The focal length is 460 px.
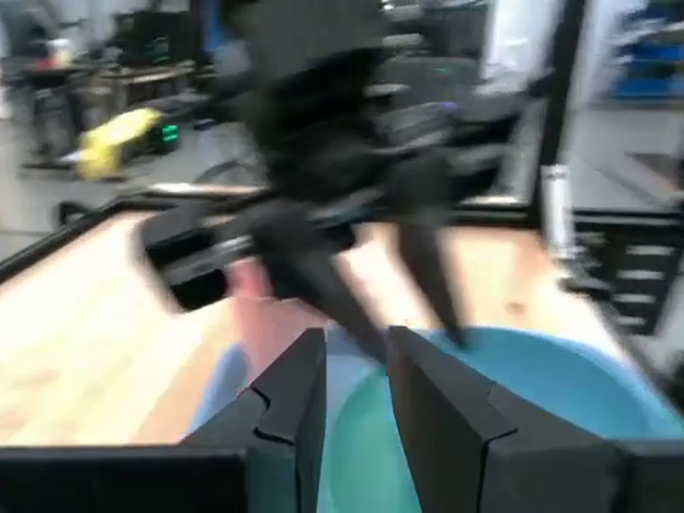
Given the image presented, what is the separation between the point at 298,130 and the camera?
19.9 centimetres

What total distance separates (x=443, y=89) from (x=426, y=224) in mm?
70

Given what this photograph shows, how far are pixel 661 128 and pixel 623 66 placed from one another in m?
0.709

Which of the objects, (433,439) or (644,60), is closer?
(433,439)

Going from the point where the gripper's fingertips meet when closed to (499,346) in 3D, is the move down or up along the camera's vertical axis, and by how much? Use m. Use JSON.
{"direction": "down", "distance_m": 0.043}

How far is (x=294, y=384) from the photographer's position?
0.248 feet

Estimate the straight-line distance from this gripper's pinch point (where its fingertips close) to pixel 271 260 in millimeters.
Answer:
91

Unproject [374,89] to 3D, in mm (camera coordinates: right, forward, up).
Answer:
(13, 200, 72)

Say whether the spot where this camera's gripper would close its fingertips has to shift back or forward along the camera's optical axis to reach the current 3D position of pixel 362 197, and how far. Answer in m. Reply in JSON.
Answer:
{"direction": "forward", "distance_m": 0.094}

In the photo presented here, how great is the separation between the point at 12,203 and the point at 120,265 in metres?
3.454

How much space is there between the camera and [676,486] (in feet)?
0.124

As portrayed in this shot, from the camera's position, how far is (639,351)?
46.9cm

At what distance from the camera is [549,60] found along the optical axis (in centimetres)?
65.1

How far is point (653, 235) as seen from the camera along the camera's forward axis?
727 millimetres

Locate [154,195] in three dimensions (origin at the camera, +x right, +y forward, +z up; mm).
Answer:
(-353, 845, 114)

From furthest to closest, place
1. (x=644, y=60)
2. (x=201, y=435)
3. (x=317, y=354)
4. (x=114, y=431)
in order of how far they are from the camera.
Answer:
1. (x=644, y=60)
2. (x=114, y=431)
3. (x=317, y=354)
4. (x=201, y=435)

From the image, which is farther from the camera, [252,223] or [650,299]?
[650,299]

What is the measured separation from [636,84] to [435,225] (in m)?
5.409

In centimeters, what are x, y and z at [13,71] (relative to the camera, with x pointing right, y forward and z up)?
(-280.1, 371.8, 157.6)

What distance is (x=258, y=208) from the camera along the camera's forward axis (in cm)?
18.4

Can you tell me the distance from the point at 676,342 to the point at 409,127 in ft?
7.192

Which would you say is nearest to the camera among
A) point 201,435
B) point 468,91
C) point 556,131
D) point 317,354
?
point 201,435

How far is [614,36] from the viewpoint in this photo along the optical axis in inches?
178.38

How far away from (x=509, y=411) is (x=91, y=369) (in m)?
0.430

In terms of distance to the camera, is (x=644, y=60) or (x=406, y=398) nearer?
(x=406, y=398)

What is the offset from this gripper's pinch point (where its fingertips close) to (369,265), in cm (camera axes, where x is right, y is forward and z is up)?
(3.4, 52.2, 0.8)

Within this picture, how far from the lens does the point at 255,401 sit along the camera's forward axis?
2.71 inches
